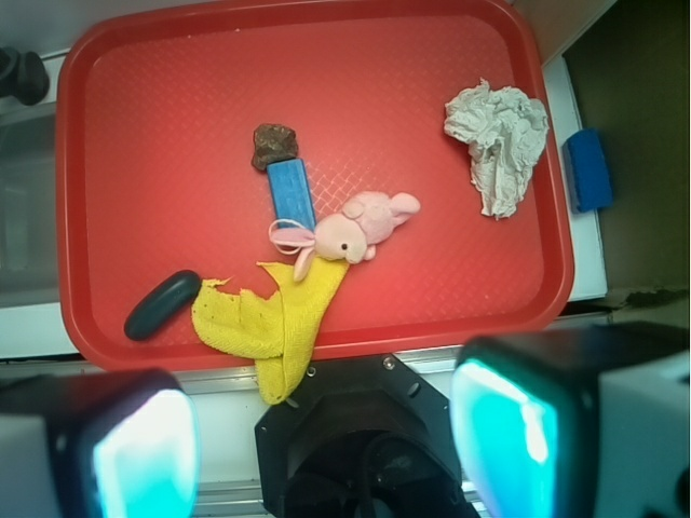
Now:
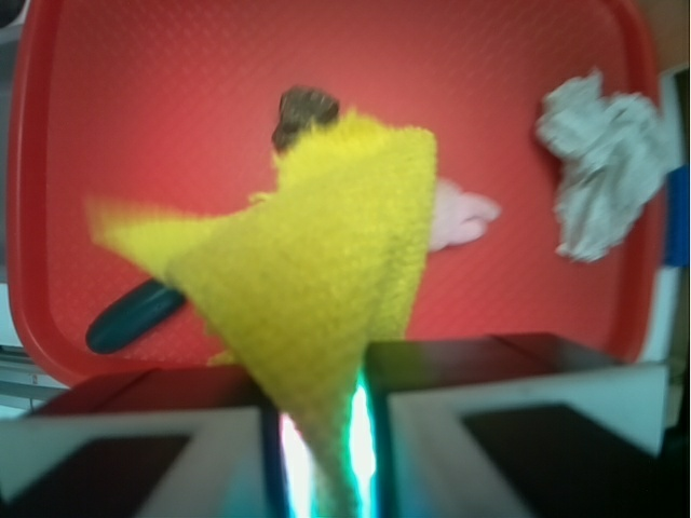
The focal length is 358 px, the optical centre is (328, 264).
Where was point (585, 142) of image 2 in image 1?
[476, 131]
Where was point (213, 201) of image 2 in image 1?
[213, 215]
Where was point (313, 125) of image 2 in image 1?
[278, 149]
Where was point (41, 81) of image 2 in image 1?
[77, 144]
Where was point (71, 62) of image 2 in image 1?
[99, 129]
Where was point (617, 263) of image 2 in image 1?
[532, 219]
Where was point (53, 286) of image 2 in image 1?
[95, 296]
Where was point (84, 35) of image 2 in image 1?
[107, 109]
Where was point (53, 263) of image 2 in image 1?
[94, 278]
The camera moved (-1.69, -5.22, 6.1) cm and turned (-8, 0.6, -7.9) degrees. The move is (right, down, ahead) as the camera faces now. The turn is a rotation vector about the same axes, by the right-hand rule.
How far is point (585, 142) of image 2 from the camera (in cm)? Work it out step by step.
In image 1: (476, 131)
Lens distortion: too large to triangulate
Depth ≈ 17.9 cm
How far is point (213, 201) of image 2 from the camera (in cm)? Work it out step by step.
In image 1: (213, 215)
Lens distortion: small
With the camera's turn undone = (213, 215) rotated by (8, -0.6, 7.9) degrees = (217, 146)
Parallax in y = 146 - 201 = -55 px
Pixels from centre = 146 - 264 = -118 px
Depth = (focal length * move down - pixels from centre * move ahead) / parallax = (358 * (-5.22) - (-118) * 6.1) / (-55) = (-1868.76 - (-719.8)) / (-55) = -1148.96 / (-55) = 20.9 cm
